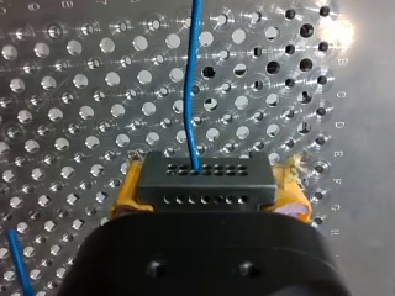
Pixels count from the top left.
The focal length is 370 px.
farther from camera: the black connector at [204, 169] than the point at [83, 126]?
No.
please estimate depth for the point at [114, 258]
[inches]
3.0 inches.
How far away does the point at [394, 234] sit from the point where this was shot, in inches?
10.5 inches.
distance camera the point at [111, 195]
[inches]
10.4 inches.
